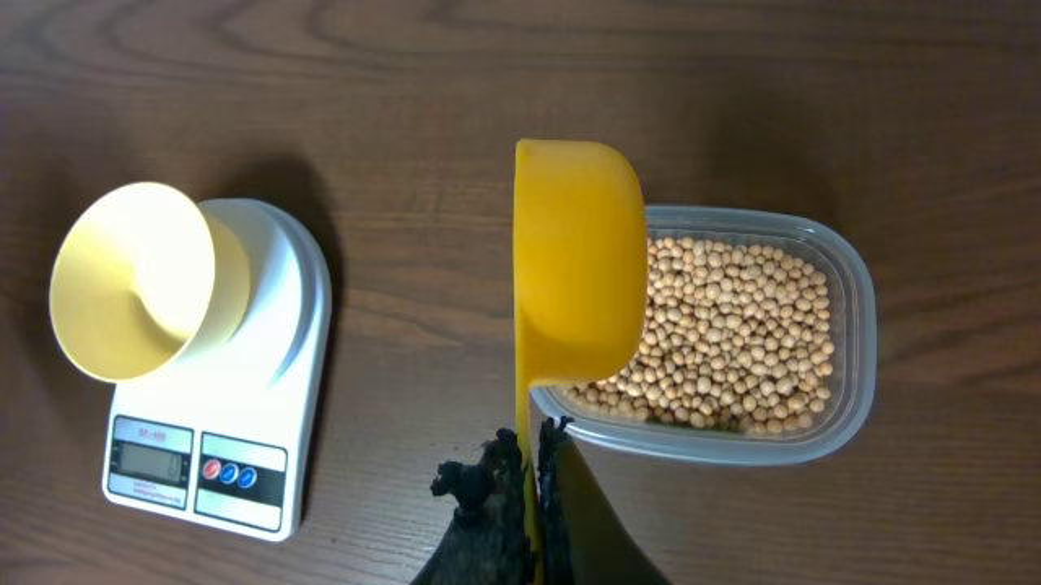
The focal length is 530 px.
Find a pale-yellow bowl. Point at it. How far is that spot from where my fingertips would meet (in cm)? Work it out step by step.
Where the fingertips would meet: pixel (514, 483), depth ≈ 9.5 cm
Pale-yellow bowl: pixel (150, 278), depth ≈ 35.2 cm
Forward = object depth - fingertip depth = 35.2 - 9.5 = 25.7 cm
Right of the fingertips ≈ -24.5 cm
Down from the fingertips ≈ -4.2 cm
Distance = √(forward² + right² + down²) = √(25.7² + (-24.5)² + (-4.2)²) = 35.8 cm
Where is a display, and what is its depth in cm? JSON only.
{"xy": [147, 462], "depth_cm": 36.1}
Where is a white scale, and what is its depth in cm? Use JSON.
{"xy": [212, 420], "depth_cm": 35.1}
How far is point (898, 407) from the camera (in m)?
0.290
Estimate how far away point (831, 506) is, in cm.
29.0
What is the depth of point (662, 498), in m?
0.308
